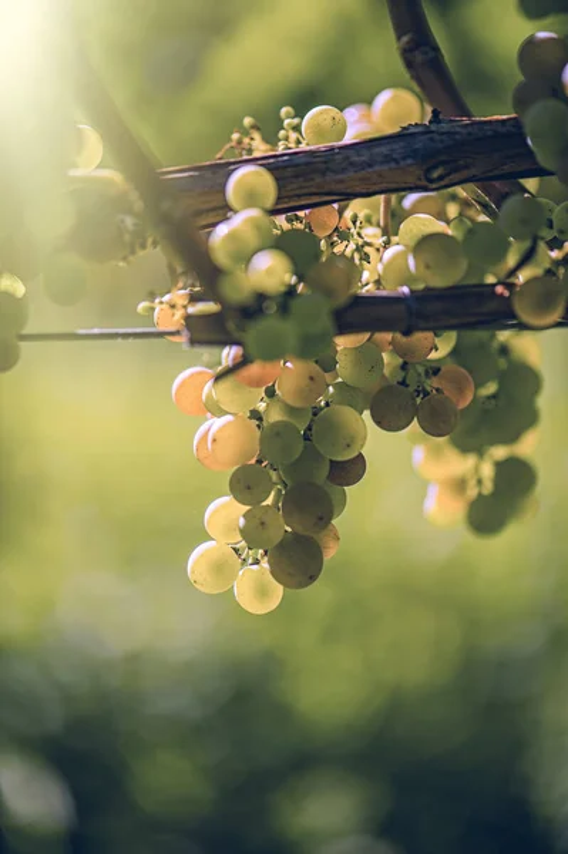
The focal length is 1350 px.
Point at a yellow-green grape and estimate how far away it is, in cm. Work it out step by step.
Location: (296, 561)
Endpoints: (288, 588), (303, 534)
Size in pixels = sqrt((303 - 288)**2 + (588 - 534)**2) = 56 px
True size ~ 1.6 cm
Distance = focal length * true size / size in pixels = 1350 * 1.6 / 56 = 38.6 cm
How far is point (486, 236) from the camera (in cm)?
36.2
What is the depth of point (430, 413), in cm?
41.0
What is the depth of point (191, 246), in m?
0.308
